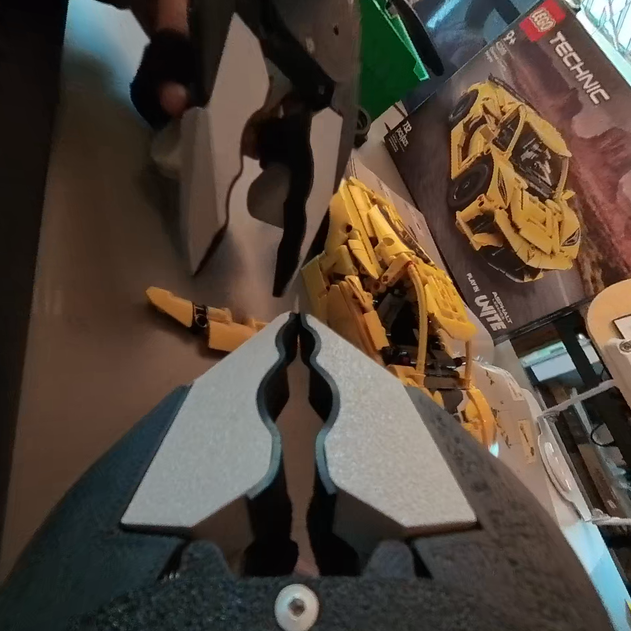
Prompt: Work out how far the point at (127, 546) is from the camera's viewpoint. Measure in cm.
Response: That's 5.6 centimeters.

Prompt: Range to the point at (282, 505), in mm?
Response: About 158 millimeters.

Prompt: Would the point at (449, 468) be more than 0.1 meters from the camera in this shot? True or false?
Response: false

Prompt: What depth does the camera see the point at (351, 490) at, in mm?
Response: It's about 67 millimeters away.

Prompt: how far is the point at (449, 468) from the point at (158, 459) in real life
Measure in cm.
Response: roughly 5.9 centimeters

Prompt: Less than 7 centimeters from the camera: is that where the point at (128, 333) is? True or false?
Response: false

